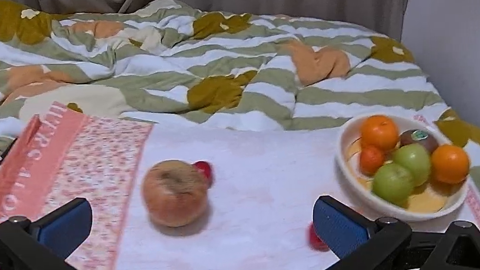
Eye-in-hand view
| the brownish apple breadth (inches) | 3 |
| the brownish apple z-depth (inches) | 13 |
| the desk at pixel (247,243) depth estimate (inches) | 14 |
